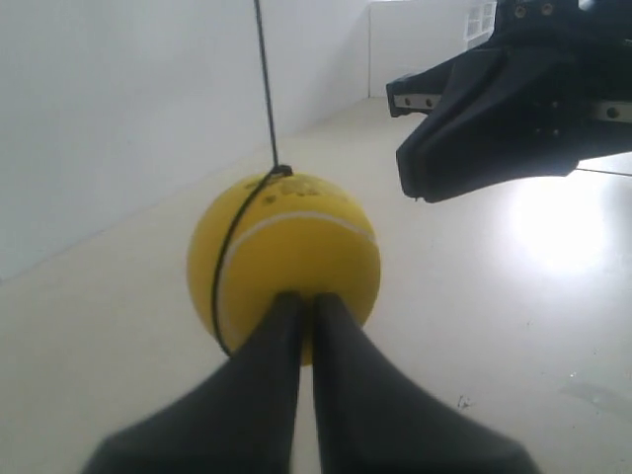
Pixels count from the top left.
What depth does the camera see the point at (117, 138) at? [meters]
Depth: 0.622 m.

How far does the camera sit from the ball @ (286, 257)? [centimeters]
Approximately 12.6 cm.

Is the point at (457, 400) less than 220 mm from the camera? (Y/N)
N

